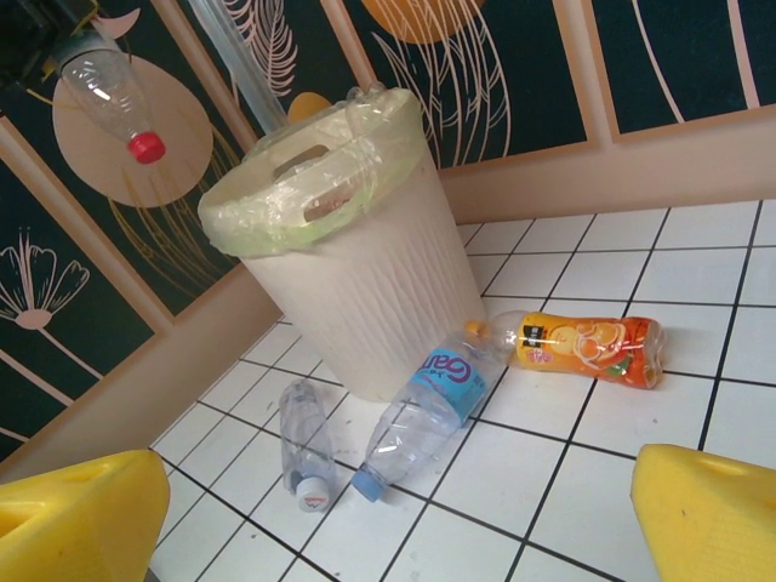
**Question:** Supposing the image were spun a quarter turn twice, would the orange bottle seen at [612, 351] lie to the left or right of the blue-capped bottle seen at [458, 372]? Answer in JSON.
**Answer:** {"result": "left"}

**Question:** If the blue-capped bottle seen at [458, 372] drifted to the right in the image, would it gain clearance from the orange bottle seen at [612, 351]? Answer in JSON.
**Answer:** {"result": "no"}

